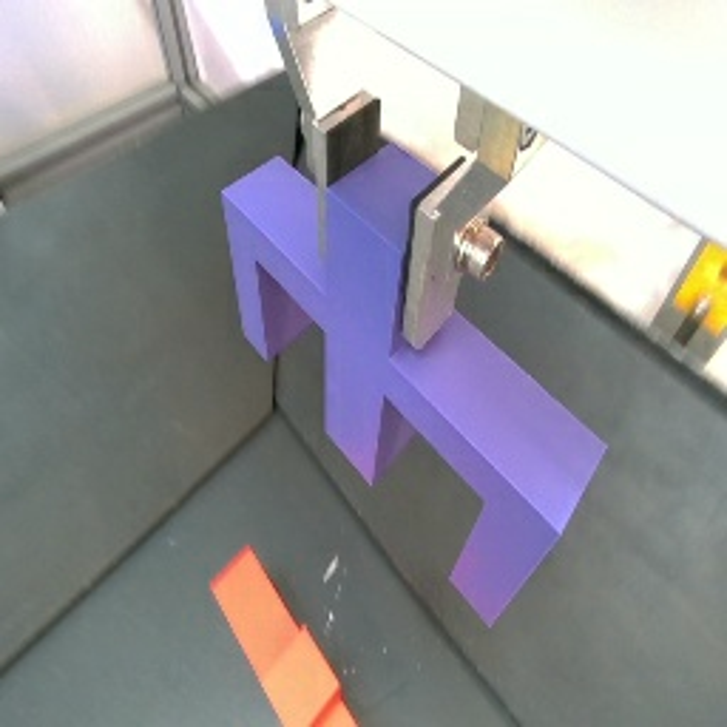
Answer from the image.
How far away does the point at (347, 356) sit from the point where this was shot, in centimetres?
16.9 centimetres.

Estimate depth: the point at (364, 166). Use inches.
5.6 inches.

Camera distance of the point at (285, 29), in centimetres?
11.5 centimetres.

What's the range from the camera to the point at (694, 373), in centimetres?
26.2 centimetres.

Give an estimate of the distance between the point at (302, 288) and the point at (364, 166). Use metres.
0.046 metres.

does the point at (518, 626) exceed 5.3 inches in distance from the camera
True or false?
True.

